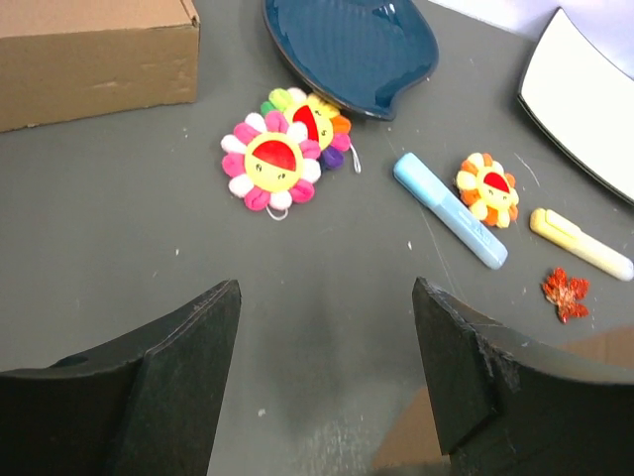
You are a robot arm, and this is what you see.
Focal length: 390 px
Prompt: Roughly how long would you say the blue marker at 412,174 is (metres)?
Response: 0.119 metres

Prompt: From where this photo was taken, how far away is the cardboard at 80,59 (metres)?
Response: 0.207 metres

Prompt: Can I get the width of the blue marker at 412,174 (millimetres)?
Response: 21 millimetres

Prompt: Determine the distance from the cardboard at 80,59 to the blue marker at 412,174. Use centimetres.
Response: 22.9 centimetres

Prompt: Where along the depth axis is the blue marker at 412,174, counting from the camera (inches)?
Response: 12.0 inches

